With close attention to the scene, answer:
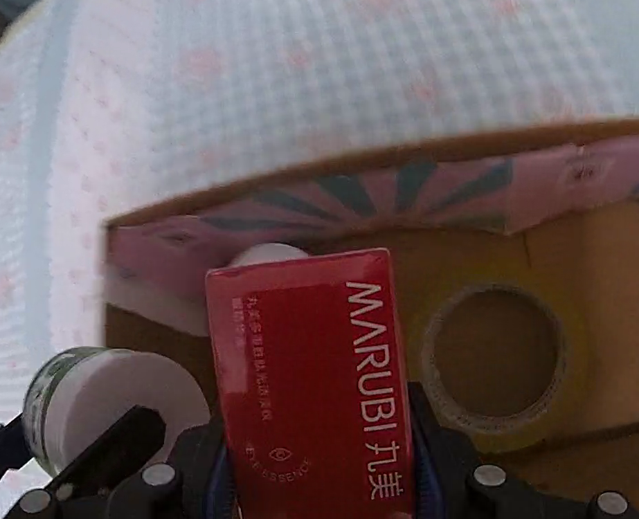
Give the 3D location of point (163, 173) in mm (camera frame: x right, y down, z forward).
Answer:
(-131, -74, 339)

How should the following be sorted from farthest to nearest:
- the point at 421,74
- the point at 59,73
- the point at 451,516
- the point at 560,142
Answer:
the point at 59,73, the point at 421,74, the point at 560,142, the point at 451,516

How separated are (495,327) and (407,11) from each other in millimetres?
229

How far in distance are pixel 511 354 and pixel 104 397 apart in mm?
207

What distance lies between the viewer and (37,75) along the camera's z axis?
0.475m

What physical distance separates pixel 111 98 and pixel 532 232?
40.7 centimetres

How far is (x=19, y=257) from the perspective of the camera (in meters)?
0.425

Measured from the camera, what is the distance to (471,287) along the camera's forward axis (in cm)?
22.3

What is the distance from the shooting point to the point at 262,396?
3.30 inches

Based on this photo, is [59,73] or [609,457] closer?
[609,457]

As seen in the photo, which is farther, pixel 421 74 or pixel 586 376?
pixel 421 74

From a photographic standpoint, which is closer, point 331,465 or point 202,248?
point 331,465

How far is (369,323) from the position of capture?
8.4 centimetres

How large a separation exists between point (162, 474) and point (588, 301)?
22.9cm

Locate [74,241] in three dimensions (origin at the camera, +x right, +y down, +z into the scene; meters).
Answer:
(-0.246, -0.020, 0.380)

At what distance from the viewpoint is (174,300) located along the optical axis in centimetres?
26.7

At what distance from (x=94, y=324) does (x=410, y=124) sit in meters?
0.317

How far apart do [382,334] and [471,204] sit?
5.66 inches

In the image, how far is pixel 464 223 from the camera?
8.99 inches

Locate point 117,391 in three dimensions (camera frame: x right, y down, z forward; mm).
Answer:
(-75, 48, 140)

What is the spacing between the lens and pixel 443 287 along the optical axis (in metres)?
0.228

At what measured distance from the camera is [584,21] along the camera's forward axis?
22.1cm

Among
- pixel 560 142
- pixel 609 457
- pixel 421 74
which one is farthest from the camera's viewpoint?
pixel 421 74
